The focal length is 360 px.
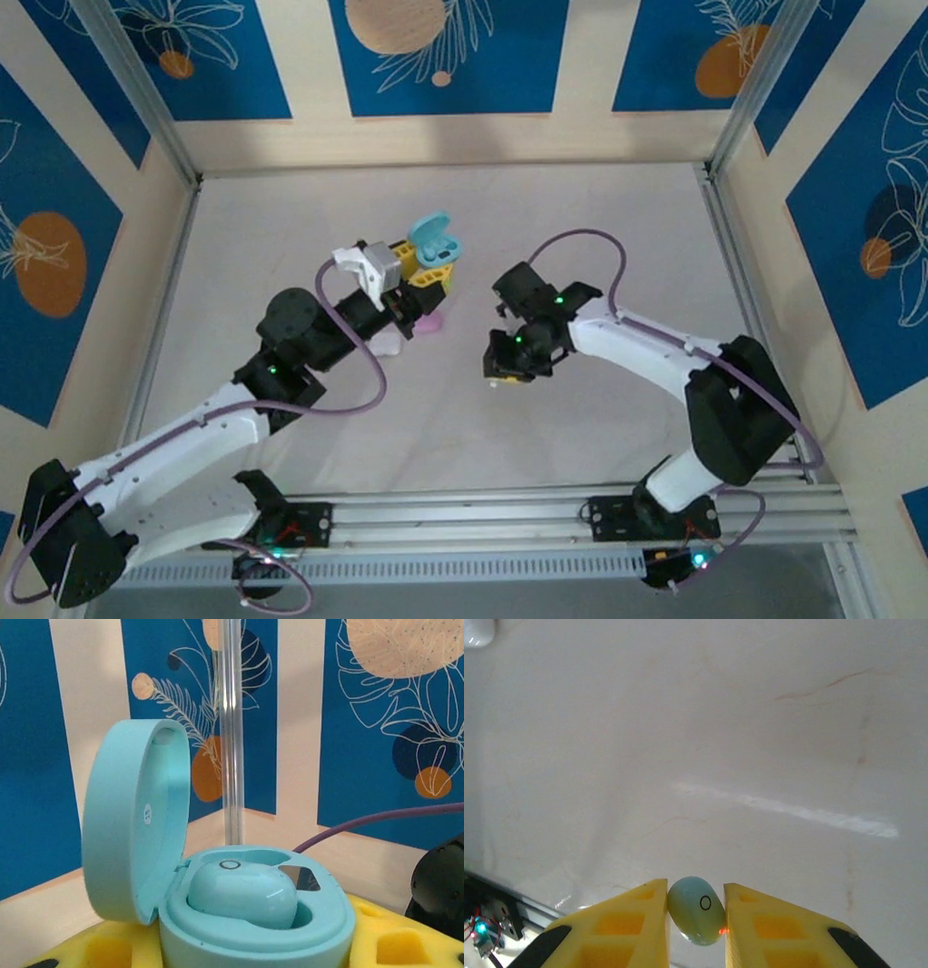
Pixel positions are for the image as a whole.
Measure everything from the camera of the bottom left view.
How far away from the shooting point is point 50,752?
0.576 meters

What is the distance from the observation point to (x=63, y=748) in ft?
1.938

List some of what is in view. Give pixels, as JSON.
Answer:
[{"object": "open turquoise oval charging case", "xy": [251, 931]}]

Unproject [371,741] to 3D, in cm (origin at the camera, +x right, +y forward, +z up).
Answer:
(27.5, 68.5, 10.3)

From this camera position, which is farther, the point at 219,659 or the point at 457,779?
the point at 219,659

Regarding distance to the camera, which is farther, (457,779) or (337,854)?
(337,854)

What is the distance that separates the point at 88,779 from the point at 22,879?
0.607ft

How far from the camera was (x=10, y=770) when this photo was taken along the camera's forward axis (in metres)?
0.538

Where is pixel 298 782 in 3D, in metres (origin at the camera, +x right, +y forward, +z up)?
(0.155, 0.813, 0.026)

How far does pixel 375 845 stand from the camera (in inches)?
28.63

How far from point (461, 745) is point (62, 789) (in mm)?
676

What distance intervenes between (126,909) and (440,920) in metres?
0.194

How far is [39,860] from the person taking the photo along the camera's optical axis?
23.24 inches

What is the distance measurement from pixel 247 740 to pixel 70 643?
43.7cm

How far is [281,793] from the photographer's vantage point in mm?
850

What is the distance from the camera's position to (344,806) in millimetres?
753

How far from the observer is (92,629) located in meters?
0.596

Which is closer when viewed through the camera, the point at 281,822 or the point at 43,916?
the point at 43,916
